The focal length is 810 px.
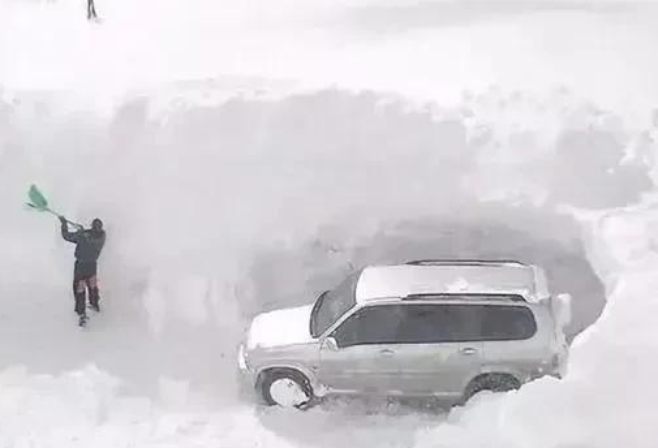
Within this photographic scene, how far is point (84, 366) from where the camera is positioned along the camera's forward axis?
976 cm

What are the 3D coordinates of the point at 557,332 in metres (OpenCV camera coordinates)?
(2.36, 1.13, 8.43)

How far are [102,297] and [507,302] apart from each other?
5473 mm

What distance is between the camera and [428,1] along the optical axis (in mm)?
14989

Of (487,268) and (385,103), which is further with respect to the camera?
(385,103)

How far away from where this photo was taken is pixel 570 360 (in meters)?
8.23

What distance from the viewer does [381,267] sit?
9246mm

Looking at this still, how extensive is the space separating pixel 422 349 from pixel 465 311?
598 mm

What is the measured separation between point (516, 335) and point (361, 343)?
1606 mm

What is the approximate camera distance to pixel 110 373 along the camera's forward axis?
967 cm

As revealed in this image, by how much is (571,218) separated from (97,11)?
11397 millimetres

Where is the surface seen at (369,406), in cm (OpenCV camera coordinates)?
(45, 203, 894)

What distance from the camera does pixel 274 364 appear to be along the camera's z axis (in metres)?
8.78

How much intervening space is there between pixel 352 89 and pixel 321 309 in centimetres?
382

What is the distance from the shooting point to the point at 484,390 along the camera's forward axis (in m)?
8.55

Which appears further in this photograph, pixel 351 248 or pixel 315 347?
pixel 351 248

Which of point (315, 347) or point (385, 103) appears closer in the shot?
point (315, 347)

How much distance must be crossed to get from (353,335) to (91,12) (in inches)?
420

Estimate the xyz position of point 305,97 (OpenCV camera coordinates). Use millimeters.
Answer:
(-337, -1822, 11604)

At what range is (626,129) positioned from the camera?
10.9 meters

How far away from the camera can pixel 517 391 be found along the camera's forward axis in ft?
26.7
